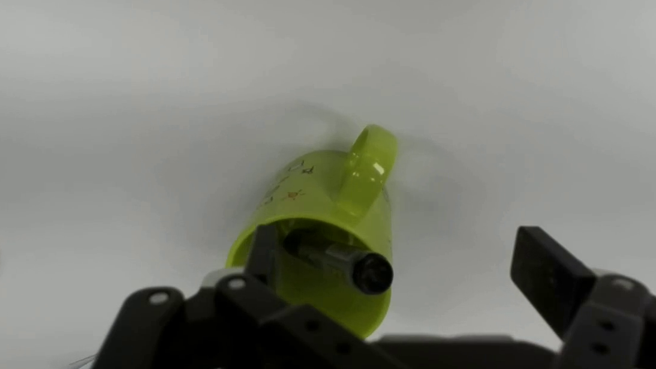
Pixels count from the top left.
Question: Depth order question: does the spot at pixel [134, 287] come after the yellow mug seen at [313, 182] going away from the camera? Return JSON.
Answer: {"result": true}

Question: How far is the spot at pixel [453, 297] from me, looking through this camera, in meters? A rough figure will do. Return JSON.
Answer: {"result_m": 0.33}

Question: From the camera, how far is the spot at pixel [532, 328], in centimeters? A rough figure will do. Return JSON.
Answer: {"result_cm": 33}

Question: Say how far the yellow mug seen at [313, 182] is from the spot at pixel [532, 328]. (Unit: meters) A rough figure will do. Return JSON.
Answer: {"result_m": 0.21}

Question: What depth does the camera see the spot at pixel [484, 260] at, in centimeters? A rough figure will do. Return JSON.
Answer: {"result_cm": 31}

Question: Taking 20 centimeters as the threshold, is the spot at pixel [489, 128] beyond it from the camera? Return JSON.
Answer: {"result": true}

